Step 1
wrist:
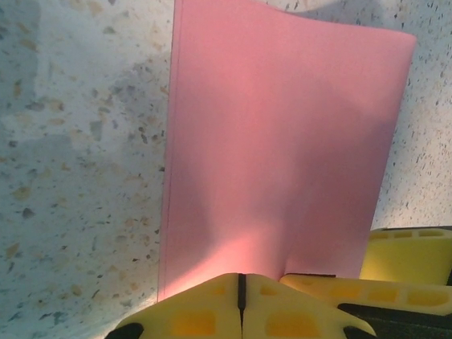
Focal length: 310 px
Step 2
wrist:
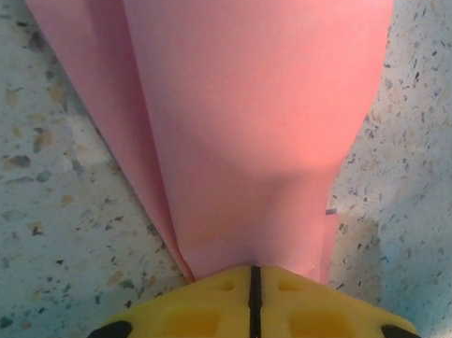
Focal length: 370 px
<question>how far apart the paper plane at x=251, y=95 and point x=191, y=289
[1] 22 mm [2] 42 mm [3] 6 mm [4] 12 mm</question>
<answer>[2] 42 mm</answer>
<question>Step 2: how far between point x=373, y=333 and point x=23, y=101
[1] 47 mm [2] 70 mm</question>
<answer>[2] 70 mm</answer>
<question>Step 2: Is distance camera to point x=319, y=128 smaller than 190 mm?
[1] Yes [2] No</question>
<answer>[1] Yes</answer>
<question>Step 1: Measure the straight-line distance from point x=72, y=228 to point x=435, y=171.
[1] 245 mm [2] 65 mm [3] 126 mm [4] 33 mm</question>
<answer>[1] 245 mm</answer>
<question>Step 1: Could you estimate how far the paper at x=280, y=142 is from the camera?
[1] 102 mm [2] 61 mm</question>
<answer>[1] 102 mm</answer>
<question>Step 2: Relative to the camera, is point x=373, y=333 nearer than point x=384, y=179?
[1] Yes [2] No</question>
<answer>[1] Yes</answer>
